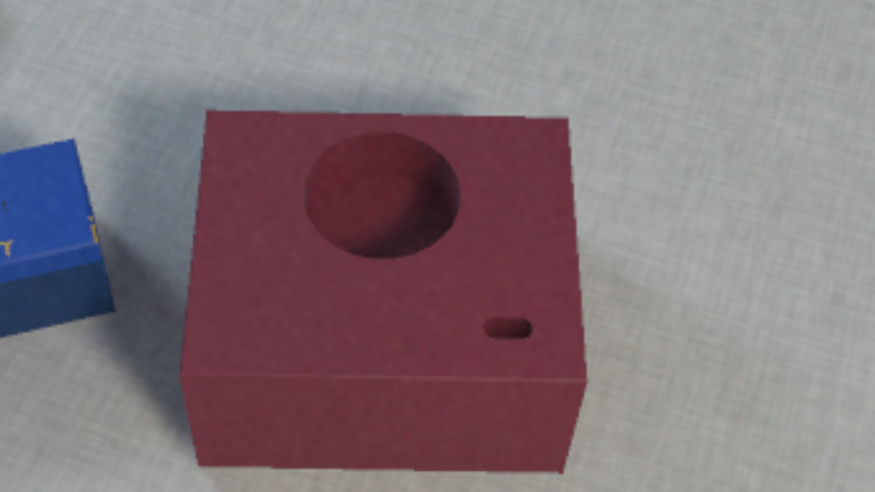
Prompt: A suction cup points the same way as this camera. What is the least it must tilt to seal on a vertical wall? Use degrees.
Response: 55

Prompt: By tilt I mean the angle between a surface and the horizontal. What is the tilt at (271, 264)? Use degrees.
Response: 0

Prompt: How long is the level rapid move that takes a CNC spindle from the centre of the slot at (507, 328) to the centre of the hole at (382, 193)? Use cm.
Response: 4.2

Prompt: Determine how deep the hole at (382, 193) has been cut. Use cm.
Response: 1.5

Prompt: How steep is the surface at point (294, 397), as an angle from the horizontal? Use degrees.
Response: 90

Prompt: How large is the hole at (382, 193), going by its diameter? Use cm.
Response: 3.3

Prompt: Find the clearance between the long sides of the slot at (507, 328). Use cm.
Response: 0.5

